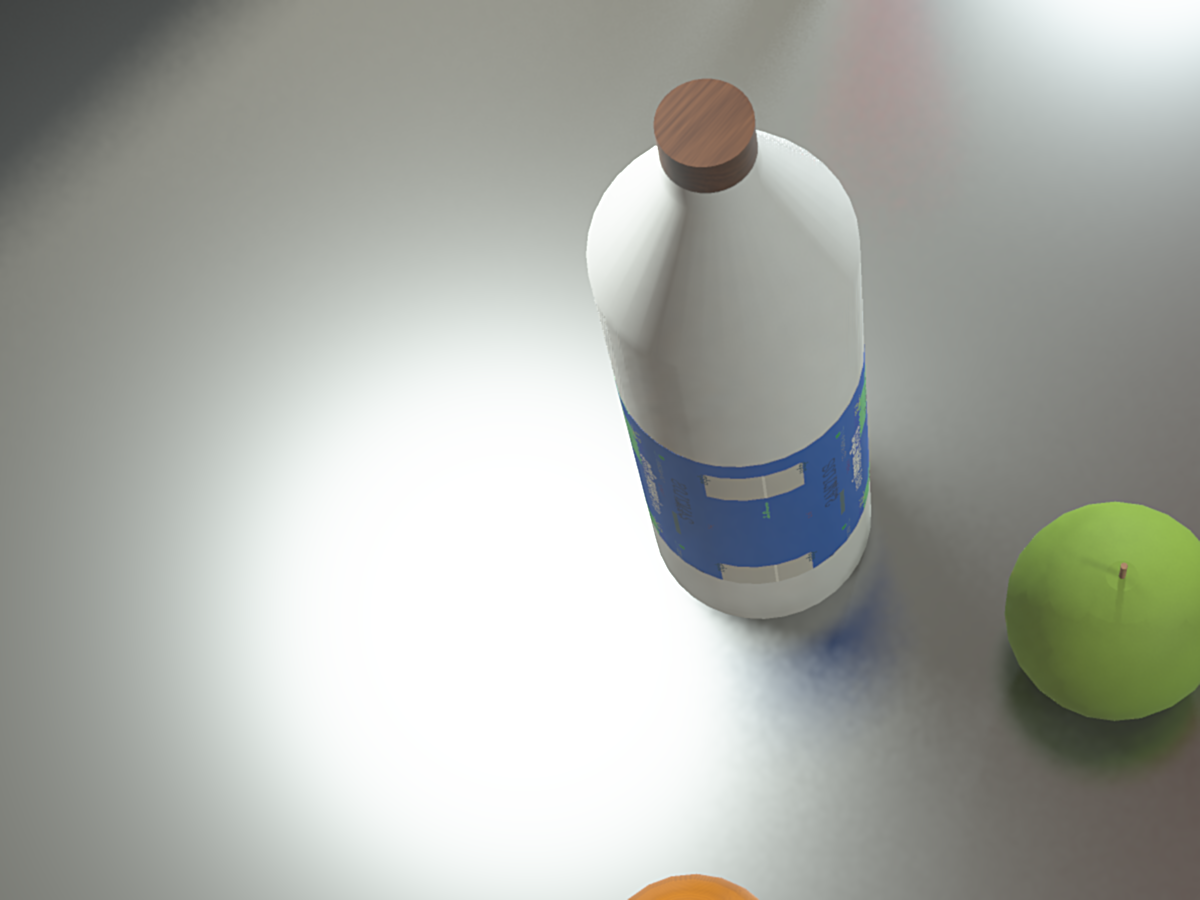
For my depth test, please say which of the surface at (x=54, y=20) and the bottle at (x=738, y=354) is the farther object. The surface at (x=54, y=20) is deeper.
Is the surface at (x=1170, y=350) in excess of 50 cm from the lens? (yes/no) yes
camera to the surface at (x=609, y=60) distance pls About 113.5 cm from the camera.
